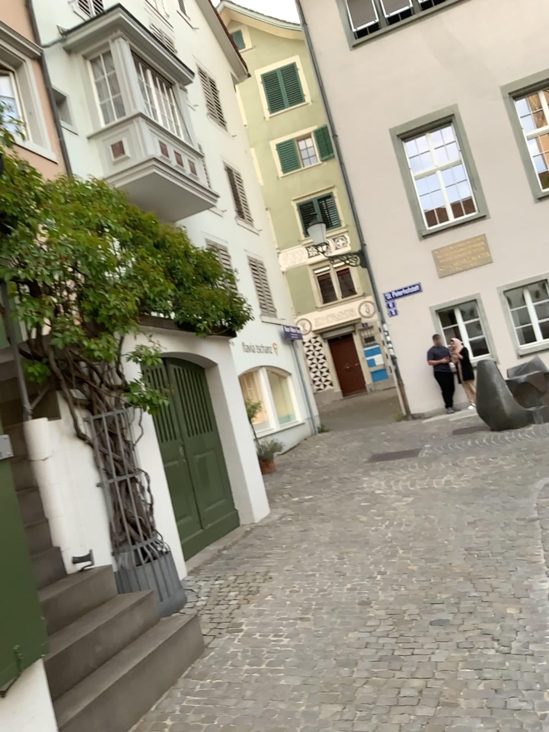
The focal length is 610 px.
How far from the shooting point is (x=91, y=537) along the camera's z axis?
13.8ft

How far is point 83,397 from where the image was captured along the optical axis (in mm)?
4328

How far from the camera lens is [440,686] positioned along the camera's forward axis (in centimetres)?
282

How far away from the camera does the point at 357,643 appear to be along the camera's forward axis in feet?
11.1

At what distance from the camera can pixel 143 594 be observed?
146 inches

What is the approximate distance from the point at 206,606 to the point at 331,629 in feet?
3.51

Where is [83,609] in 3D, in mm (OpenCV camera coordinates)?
(-1052, 1339, 3354)

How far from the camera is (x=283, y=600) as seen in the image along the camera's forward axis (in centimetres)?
421

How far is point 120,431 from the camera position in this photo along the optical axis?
15.0 feet

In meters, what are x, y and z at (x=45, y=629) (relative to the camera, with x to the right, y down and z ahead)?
(-1.12, 1.30, 3.01)

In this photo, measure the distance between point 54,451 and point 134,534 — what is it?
89 centimetres

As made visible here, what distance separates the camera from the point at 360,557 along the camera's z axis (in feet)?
16.0

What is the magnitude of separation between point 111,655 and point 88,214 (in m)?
2.92

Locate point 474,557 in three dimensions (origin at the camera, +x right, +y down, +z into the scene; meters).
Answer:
(1.44, 1.40, 4.45)

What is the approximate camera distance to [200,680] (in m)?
3.26
